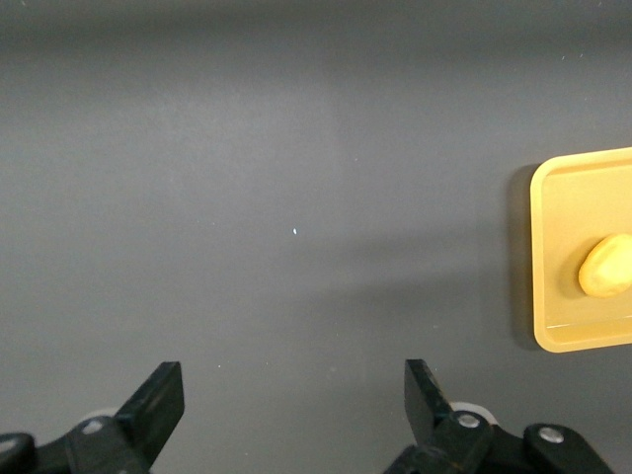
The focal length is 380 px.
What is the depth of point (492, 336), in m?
0.541
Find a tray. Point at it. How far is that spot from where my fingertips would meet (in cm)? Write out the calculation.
Where the fingertips would meet: pixel (295, 385), depth ≈ 16.4 cm
Tray: pixel (563, 217), depth ≈ 50.9 cm
Ahead = object depth - fingertip depth = 50.9 - 16.4 = 34.5 cm
Right of the fingertips ≈ 33.8 cm
Down from the fingertips ≈ -9.4 cm
Total distance = sqrt(ahead^2 + right^2 + down^2) = sqrt(34.5^2 + 33.8^2 + (-9.4)^2) = 49.2 cm
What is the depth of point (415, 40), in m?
0.469
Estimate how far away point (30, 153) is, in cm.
47.8
